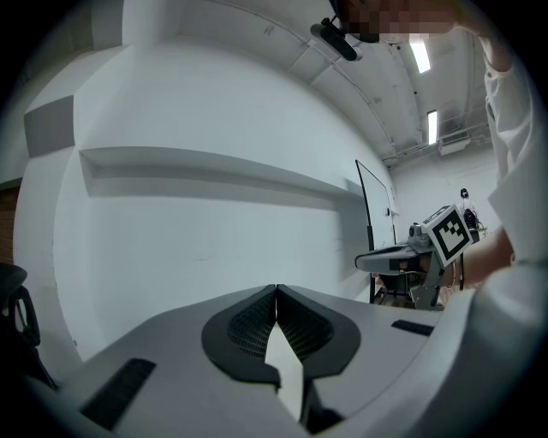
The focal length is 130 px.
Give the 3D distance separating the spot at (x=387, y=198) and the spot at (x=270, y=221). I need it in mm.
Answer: About 1832mm
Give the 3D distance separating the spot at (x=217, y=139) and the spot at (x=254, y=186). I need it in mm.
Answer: About 302mm
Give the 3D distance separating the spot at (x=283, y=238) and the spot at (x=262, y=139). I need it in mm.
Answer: About 552mm
